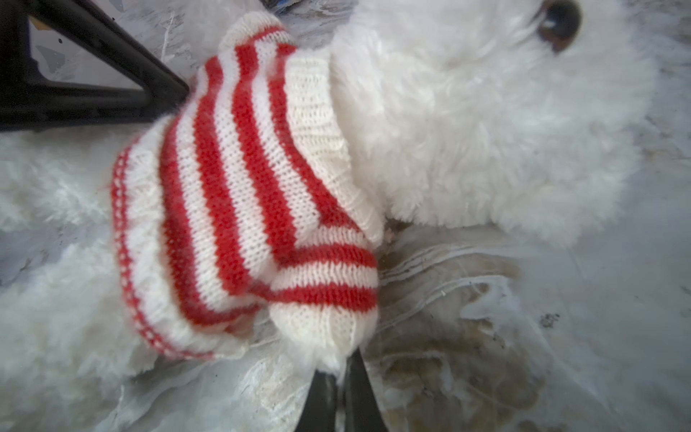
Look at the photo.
Is it the spot at pixel 212,368 or the spot at pixel 208,328 that's farther from the camera? spot at pixel 212,368
Distance from the spot at pixel 496,128 to the spot at pixel 322,210? (Unit: mm) Number only. 66
How much distance separates the camera from the spot at pixel 496,128? (Unit: mm) Number only. 84
Is distance camera to the spot at pixel 322,210 smaller than 200 millimetres? Yes
